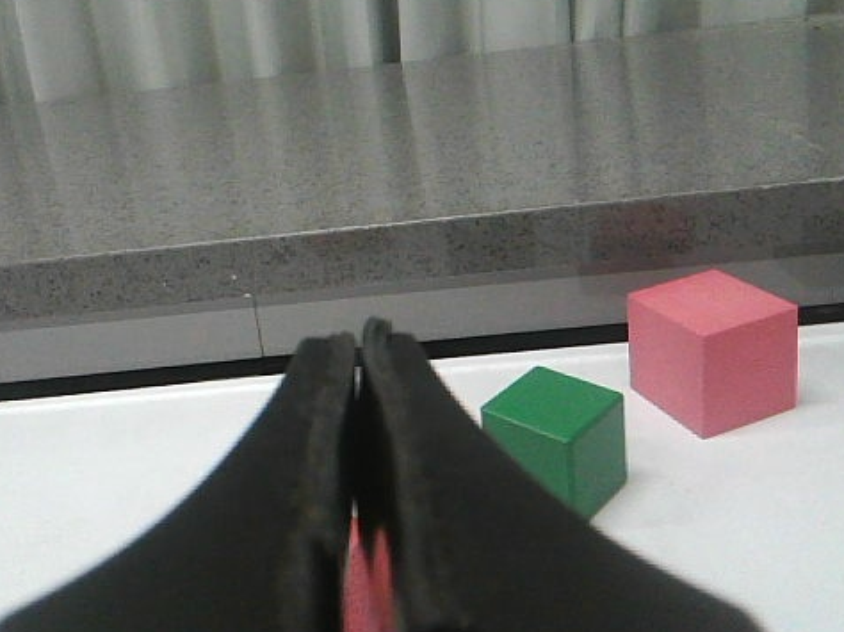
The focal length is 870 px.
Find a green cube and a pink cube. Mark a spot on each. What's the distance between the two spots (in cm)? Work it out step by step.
Green cube: at (554, 421), depth ≈ 40.5 cm
Pink cube: at (713, 337), depth ≈ 44.4 cm
Gap in the image plane ≈ 9.4 cm
Depth gap = 44.4 − 40.5 = 3.9 cm
Distance = √(gap in the image plane² + depth gap²) = √(9.4² + 3.9²) = 10.2 cm
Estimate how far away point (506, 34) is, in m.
1.135
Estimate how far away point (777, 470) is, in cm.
43.0
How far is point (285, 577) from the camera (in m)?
0.063
